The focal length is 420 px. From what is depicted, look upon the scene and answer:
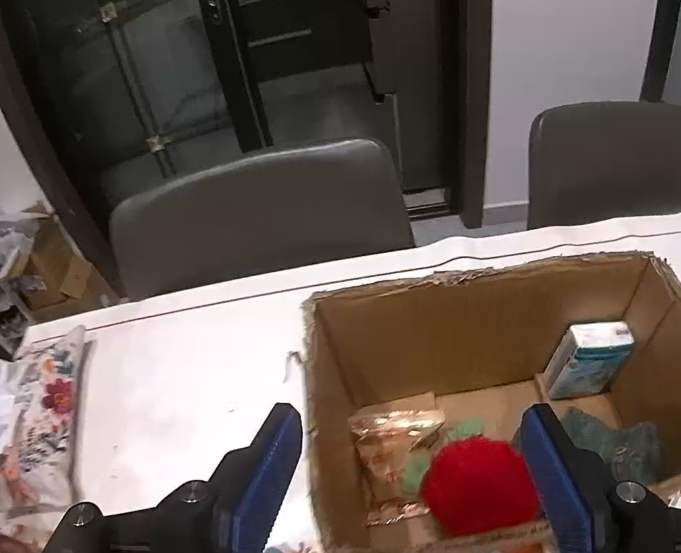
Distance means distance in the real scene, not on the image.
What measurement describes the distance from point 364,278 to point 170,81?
113.2 centimetres

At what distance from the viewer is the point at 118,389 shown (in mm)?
417

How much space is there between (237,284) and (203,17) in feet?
3.18

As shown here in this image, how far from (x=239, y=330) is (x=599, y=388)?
1.179 ft

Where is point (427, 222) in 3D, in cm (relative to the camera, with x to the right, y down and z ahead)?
(34.1, -21.9, 162.6)

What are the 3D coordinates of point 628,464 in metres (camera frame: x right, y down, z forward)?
(0.184, 0.123, 0.202)

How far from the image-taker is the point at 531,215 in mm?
500

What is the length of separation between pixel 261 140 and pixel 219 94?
21.7cm

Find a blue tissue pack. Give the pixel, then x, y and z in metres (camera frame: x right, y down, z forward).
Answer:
[590,359], at (0.179, 0.059, 0.257)

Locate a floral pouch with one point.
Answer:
(41, 420)

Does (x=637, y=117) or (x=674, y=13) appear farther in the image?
(x=674, y=13)

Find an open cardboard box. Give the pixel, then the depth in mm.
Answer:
[484, 295], 247 mm

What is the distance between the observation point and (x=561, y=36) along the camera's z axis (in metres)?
0.98

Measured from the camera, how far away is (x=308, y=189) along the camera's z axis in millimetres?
470

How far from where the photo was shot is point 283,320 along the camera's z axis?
17.17 inches

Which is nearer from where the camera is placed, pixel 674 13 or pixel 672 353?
pixel 672 353

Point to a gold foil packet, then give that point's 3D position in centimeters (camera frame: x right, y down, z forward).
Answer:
(393,432), at (3.6, 11.2, 28.4)

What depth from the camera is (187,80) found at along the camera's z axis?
1.18 metres

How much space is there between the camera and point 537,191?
482 millimetres

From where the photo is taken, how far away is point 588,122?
0.45 metres

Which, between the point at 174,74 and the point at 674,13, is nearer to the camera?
the point at 174,74
